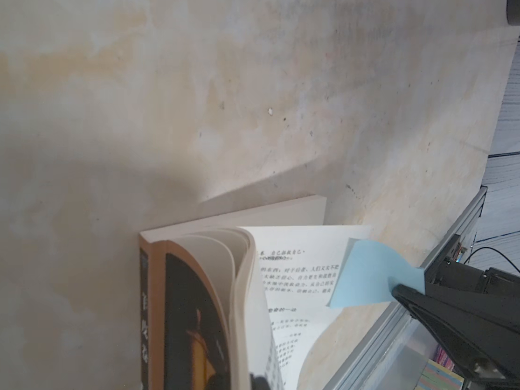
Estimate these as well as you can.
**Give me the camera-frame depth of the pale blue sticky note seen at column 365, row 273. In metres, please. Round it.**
Roughly 0.21 metres

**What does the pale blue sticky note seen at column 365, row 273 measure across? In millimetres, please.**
Roughly 42 millimetres

